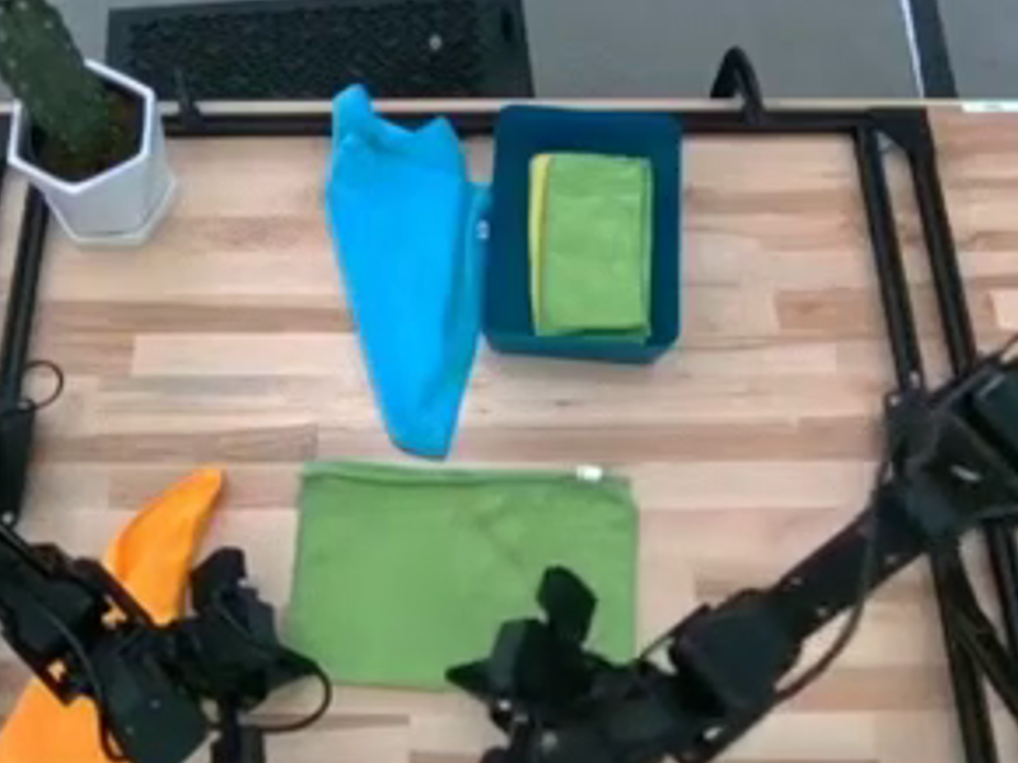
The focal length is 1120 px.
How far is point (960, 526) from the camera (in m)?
0.644
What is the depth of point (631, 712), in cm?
74.1
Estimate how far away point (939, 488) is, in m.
0.656
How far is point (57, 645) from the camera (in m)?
0.798
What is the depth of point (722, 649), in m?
0.735
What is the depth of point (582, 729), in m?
0.717
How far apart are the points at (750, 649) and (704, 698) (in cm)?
5.0
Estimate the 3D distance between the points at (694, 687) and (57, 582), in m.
0.444
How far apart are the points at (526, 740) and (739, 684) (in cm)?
18.1
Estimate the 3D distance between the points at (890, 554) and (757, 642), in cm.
11.1
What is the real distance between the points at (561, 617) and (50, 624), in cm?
37.9
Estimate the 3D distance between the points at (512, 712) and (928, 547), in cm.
30.0
